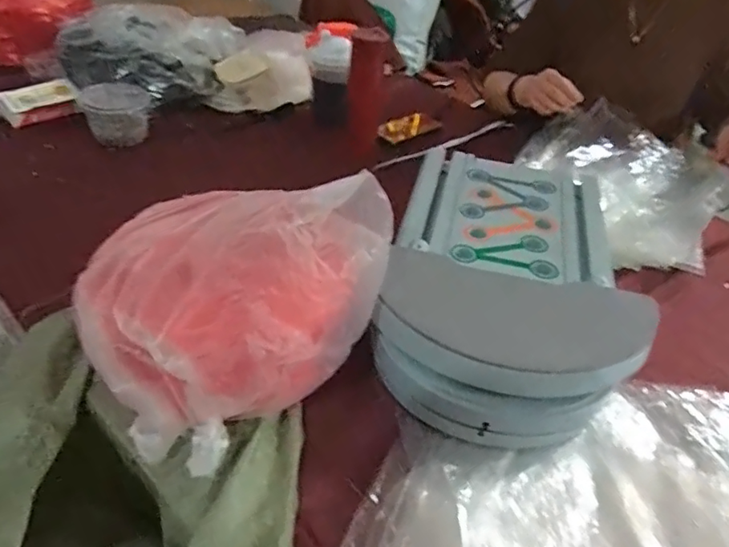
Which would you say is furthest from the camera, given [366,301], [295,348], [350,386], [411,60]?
[411,60]

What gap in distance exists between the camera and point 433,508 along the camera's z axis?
1.686 ft

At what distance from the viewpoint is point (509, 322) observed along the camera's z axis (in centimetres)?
58.7

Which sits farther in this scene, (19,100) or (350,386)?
(19,100)

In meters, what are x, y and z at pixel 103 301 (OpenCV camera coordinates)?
(-0.234, 0.025, 0.504)

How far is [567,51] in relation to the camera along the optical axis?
1.061 m

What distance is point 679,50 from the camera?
38.11 inches

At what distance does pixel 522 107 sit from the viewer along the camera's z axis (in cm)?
108.9

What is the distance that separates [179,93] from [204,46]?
0.114 meters

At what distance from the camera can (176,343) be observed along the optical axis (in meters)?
0.478

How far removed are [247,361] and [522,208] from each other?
50.8 cm

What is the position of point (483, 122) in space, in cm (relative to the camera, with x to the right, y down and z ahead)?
(25.0, -31.8, 114.2)

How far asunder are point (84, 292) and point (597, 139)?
875 mm

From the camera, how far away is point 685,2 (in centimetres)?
93.6

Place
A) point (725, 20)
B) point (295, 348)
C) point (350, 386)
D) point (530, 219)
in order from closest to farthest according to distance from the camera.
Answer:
point (295, 348) < point (350, 386) < point (530, 219) < point (725, 20)

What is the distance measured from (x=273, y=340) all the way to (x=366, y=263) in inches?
4.53

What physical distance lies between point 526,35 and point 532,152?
12.20 inches

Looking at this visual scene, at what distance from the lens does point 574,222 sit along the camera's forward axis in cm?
76.7

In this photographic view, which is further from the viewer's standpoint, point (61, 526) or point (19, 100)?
point (19, 100)

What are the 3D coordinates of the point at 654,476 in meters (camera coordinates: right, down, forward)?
(0.295, 0.206, 0.544)

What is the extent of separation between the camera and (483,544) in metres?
0.482

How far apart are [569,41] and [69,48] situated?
3.074 feet

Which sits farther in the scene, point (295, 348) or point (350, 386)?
point (350, 386)
